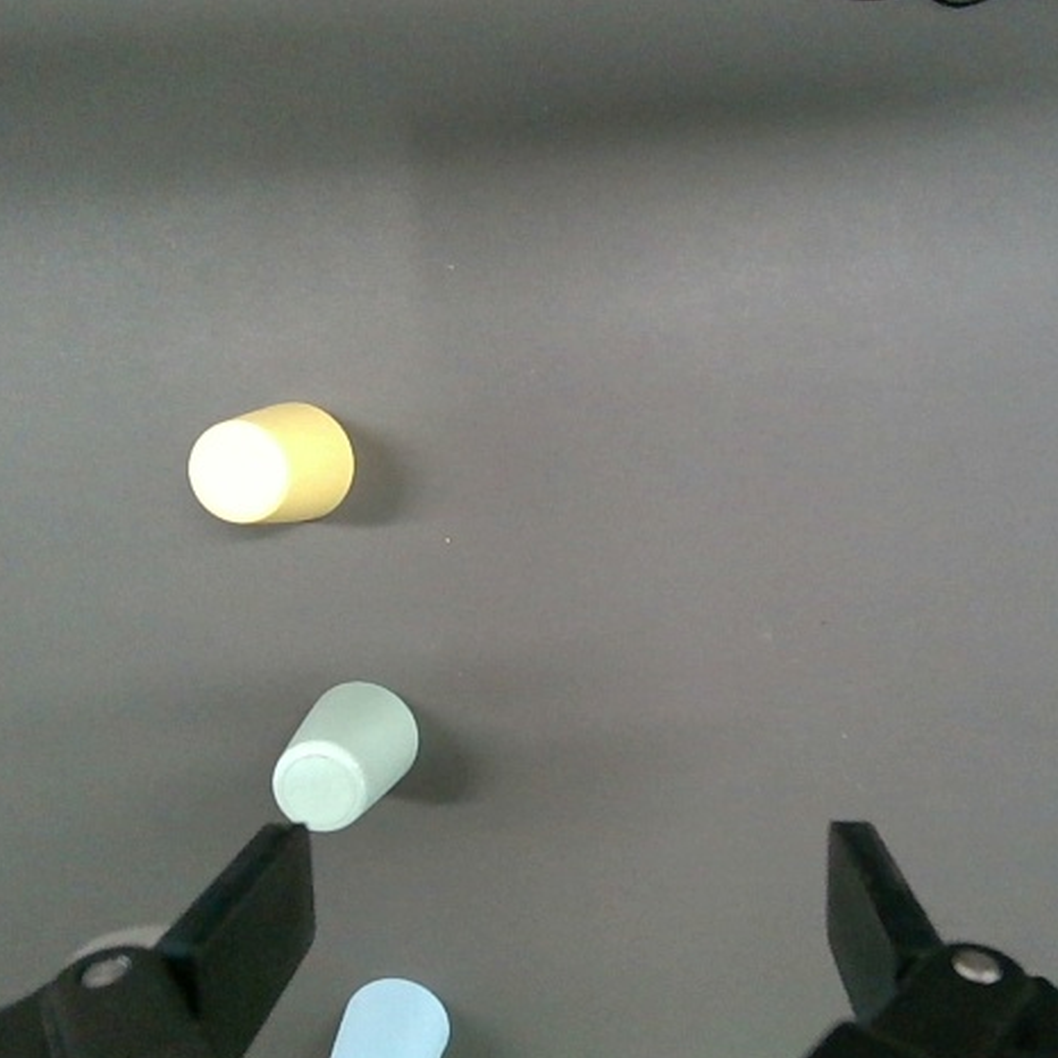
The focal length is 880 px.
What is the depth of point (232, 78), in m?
0.53
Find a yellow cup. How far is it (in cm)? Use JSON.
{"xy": [266, 466], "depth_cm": 48.1}
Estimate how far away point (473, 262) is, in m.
0.54
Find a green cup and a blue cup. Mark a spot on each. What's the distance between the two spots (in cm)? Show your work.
Green cup: at (343, 754), depth ≈ 50.1 cm
Blue cup: at (387, 1034), depth ≈ 57.9 cm
Offset in the image plane ≈ 20.5 cm
Depth offset = 57.9 − 50.1 = 7.8 cm
Straight-line distance = √(offset in the image plane² + depth offset²) = √(20.5² + 7.8²) = 21.9 cm
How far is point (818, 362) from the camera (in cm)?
54.9
